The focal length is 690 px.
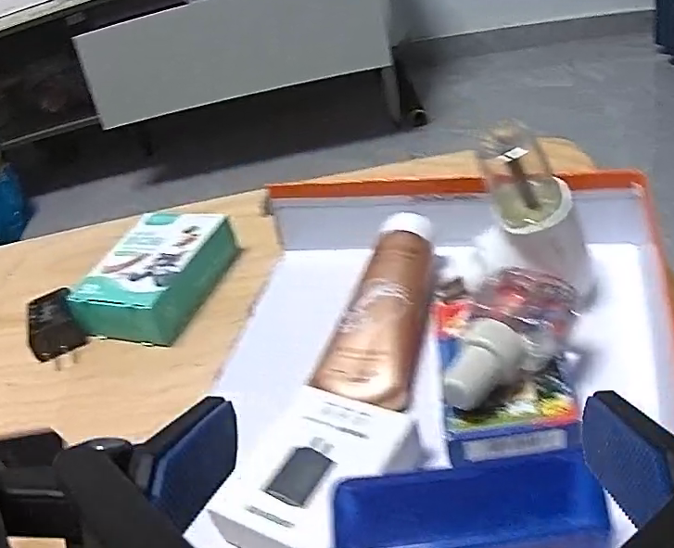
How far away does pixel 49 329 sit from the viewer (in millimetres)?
417

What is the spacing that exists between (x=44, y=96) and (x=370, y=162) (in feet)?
2.584

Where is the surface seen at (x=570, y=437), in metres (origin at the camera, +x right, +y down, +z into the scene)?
(0.097, 0.070, 0.275)

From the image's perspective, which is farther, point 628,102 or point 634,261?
point 628,102

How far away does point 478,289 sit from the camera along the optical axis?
33.4 centimetres

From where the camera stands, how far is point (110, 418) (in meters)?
0.365

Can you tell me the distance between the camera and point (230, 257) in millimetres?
471

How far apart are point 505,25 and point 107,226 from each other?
1503 mm

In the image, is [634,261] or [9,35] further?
[9,35]

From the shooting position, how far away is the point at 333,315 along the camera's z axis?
0.394 m

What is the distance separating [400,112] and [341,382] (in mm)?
1278

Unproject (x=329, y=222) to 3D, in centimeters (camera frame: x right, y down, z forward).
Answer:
(-0.5, -3.3, 43.7)

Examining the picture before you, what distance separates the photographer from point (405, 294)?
1.185 feet

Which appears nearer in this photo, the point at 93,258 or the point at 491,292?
the point at 491,292

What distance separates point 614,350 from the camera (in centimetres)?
32.3

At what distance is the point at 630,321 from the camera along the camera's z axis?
33.6 cm

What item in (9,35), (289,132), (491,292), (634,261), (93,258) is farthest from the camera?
(289,132)

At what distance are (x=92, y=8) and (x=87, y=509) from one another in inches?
57.68

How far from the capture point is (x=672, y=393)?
259 mm

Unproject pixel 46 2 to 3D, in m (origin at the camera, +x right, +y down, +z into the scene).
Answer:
(-0.703, -0.630, 1.449)

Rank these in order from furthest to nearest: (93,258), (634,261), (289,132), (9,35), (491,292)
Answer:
(289,132), (9,35), (93,258), (634,261), (491,292)

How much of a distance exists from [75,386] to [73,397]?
0.42 inches

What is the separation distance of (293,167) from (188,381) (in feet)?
3.653
